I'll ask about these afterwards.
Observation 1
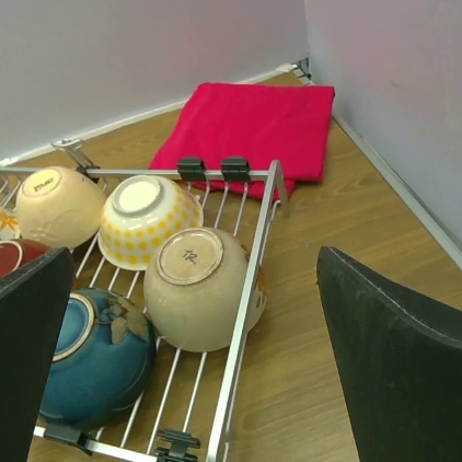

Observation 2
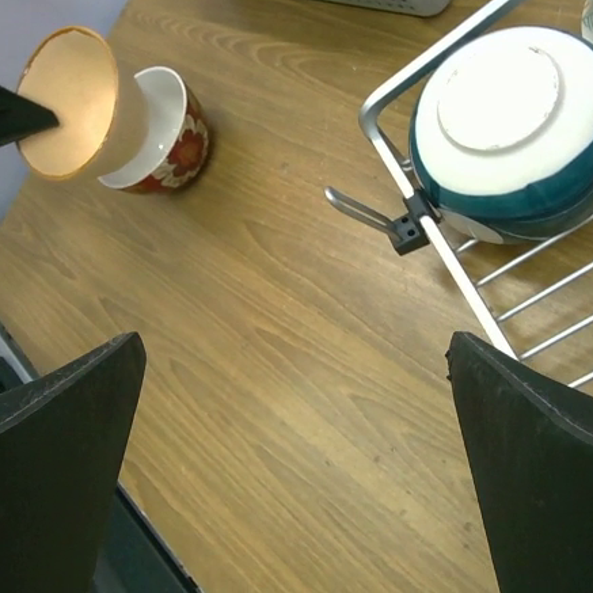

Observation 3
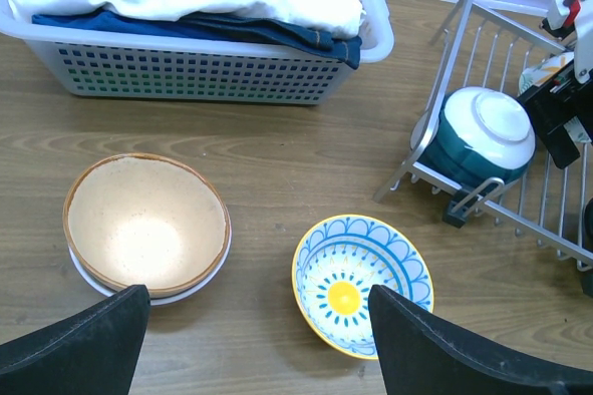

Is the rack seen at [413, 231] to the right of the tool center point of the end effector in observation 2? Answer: Yep
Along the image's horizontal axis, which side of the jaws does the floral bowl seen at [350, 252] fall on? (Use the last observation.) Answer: Right
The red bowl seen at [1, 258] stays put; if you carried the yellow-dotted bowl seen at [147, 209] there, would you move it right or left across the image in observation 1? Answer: Left
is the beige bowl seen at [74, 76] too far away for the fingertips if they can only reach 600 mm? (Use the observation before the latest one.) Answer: Nope
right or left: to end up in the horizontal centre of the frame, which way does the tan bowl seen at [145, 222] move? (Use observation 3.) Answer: Right
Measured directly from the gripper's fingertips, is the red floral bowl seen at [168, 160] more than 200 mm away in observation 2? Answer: Yep
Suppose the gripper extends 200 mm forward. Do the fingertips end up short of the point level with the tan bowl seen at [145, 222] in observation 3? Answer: Nope
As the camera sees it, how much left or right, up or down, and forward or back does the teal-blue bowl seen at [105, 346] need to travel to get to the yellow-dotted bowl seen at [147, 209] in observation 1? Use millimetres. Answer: 18 mm to the right, then 105 mm up, then 100 mm forward
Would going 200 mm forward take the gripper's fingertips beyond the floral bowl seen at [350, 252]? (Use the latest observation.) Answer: Yep
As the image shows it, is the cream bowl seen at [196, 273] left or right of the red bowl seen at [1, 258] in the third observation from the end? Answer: Right
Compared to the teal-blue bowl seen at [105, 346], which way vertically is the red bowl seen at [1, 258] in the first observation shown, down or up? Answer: Up
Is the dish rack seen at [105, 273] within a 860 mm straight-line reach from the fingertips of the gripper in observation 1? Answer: Yep
